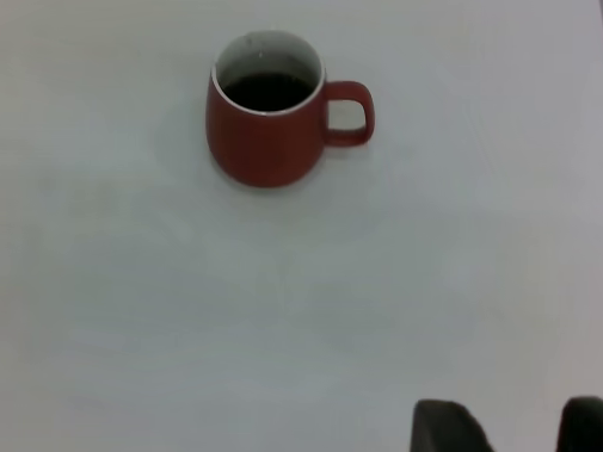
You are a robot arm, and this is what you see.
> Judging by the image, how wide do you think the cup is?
roughly 101 millimeters
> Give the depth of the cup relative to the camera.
roughly 514 millimeters
